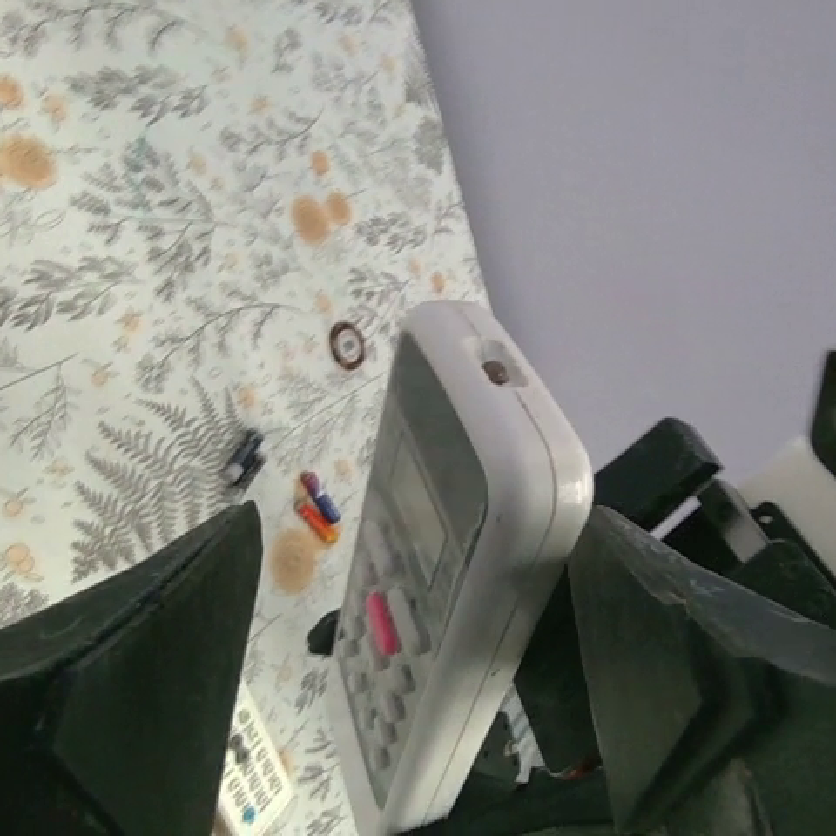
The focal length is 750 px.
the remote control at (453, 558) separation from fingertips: 21 mm
